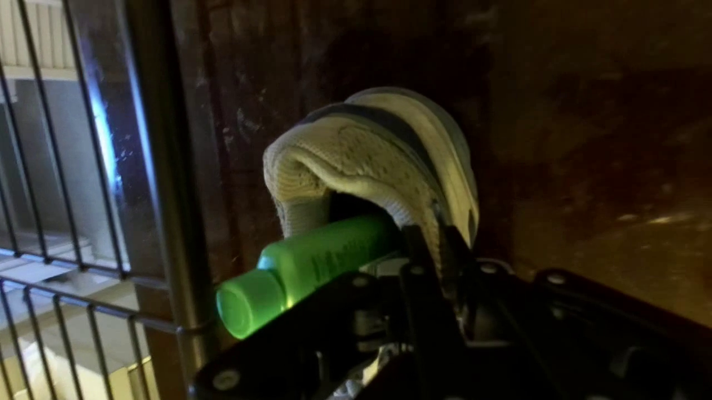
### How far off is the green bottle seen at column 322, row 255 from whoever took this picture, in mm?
168 millimeters

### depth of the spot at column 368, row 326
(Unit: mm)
121 millimeters

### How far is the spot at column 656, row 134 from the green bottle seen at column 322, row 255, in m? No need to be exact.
0.16 meters

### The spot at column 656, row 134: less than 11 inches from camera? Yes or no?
Yes

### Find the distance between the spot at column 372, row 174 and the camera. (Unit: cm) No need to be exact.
17 centimeters

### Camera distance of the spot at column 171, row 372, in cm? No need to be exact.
43 centimeters

